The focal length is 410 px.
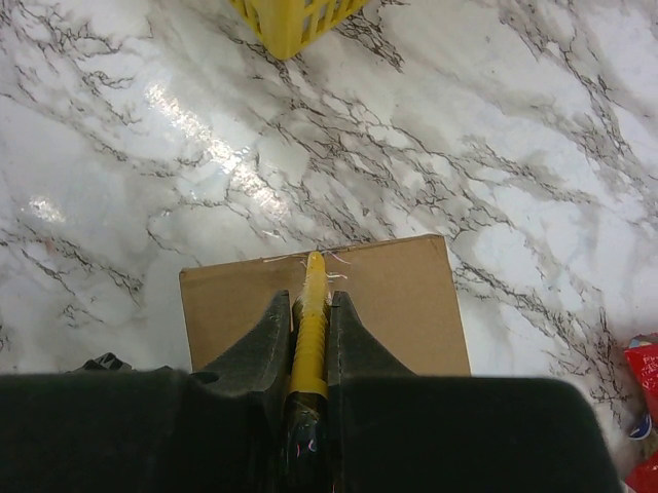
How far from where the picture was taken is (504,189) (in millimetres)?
329

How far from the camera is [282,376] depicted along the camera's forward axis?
0.288ft

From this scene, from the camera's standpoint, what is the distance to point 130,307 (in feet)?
0.95

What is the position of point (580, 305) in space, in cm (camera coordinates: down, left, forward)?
(4.7, -20.6, 33.1)

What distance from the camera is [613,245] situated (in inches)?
13.29

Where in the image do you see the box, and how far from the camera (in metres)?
(396,298), 0.218 metres

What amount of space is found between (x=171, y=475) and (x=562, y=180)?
37.2cm

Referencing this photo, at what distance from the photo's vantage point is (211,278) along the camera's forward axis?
209 millimetres

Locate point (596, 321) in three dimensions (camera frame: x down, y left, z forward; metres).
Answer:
(0.061, -0.220, 0.332)

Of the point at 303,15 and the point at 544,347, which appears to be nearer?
the point at 303,15

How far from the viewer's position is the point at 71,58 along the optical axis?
29.5 centimetres

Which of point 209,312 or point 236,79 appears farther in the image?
point 236,79

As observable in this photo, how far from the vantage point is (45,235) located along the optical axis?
28.6 cm

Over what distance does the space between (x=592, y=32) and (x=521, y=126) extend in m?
0.11

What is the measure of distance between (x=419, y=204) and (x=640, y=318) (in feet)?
0.70

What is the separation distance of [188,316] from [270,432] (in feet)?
0.48

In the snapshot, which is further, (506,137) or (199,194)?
(506,137)

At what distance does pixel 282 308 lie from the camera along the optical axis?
0.12 meters
